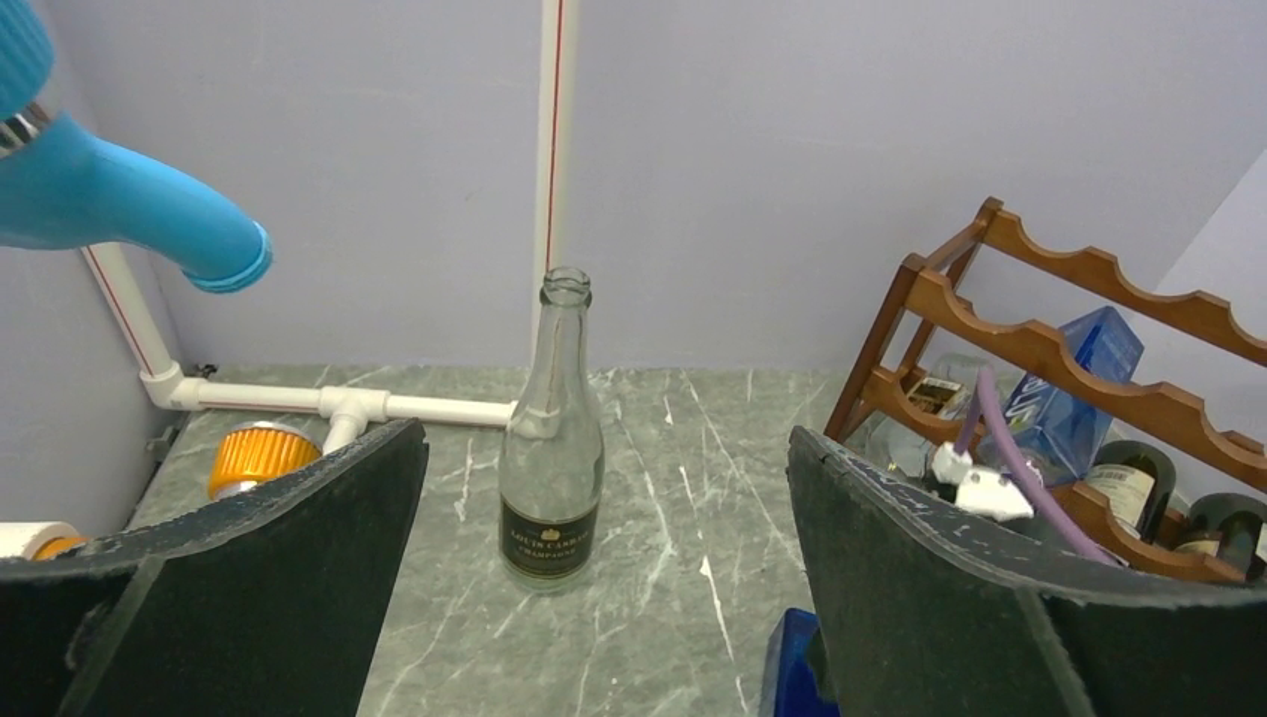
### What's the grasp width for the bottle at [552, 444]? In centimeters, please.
6.7 cm

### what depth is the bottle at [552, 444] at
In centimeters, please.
45.8 cm

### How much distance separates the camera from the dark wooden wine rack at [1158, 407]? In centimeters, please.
46.3 cm

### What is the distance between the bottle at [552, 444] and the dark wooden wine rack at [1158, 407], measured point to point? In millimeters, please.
440 mm

